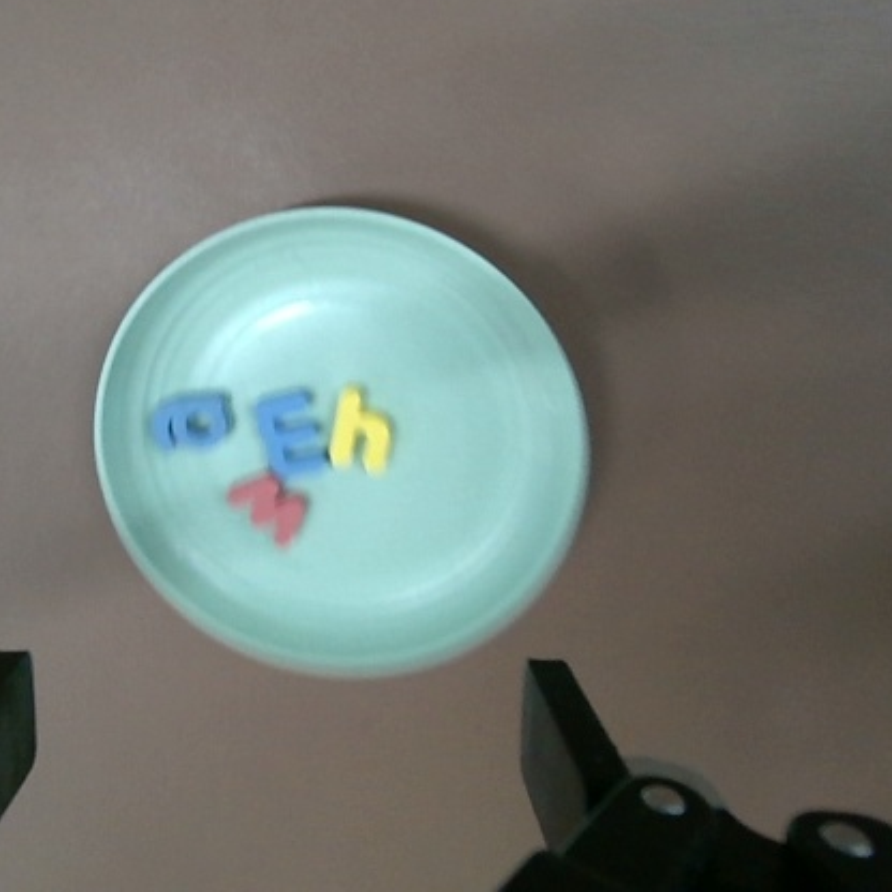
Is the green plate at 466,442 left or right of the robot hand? right
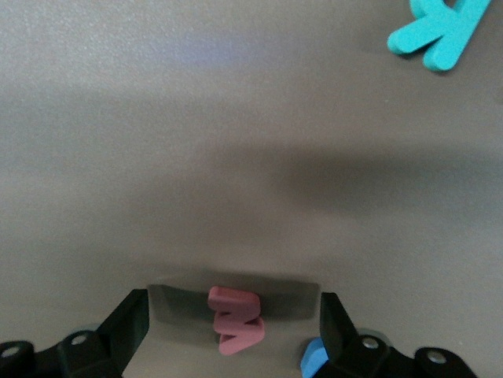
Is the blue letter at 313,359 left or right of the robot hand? right
